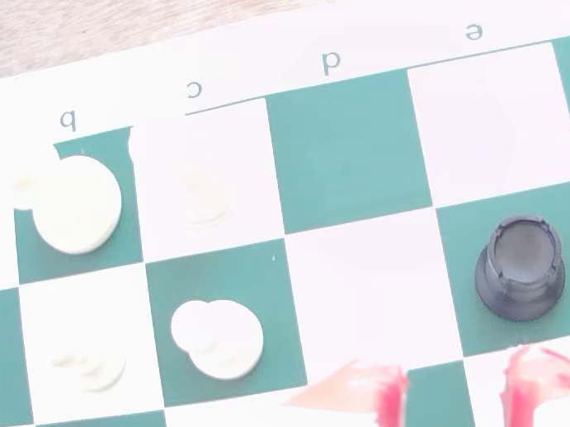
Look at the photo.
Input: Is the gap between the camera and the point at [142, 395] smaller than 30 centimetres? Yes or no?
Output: Yes
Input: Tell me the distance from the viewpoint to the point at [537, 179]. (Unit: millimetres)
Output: Approximately 243 millimetres.
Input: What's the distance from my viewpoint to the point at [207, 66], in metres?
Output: Roughly 0.266 metres from the viewpoint.
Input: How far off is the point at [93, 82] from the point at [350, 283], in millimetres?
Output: Estimated: 90 millimetres.
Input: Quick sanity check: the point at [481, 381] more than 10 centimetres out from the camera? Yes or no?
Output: Yes
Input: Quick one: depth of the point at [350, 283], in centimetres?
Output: Maybe 24.5 centimetres.
